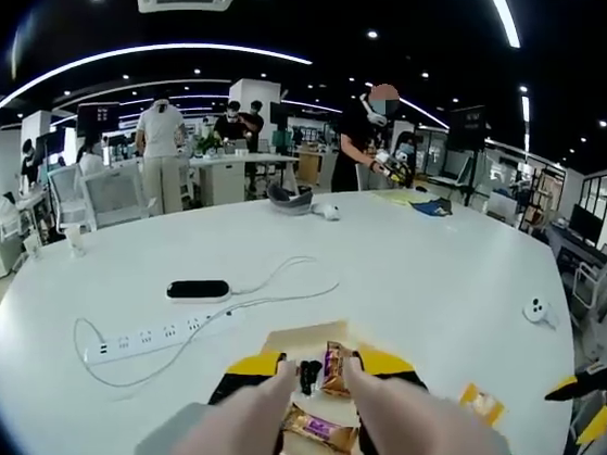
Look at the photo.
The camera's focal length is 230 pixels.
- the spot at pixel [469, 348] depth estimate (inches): 11
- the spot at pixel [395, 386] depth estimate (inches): 2
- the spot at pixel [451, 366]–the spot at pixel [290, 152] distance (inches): 159
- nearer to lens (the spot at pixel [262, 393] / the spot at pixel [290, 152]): spot at pixel [262, 393]
